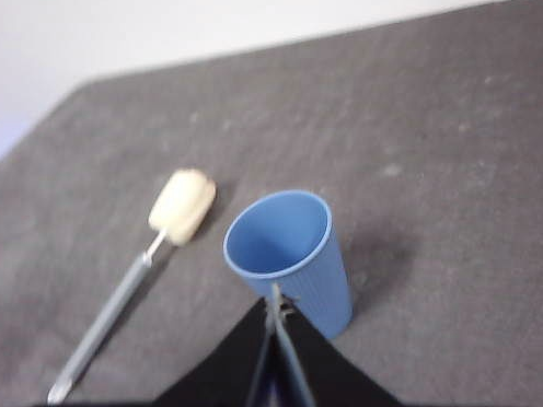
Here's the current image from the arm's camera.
Operator: After a 14 cm push forward along its pointing axis, is the end effector still shy of the brush seen at (136,282)? (Y/N)
Robot: Y
Operator: How far does the cup seen at (288,254) sit from the gripper fingertips?
Robot: 28.1 cm
Operator: What is the lateral distance, with direction, from the gripper tips to the brush seen at (136,282)?
Robot: Left: 14.3 cm
